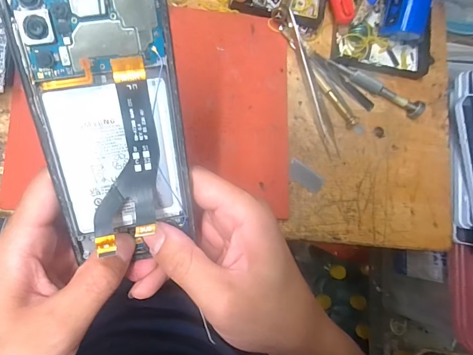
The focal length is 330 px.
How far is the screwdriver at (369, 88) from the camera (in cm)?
33.6
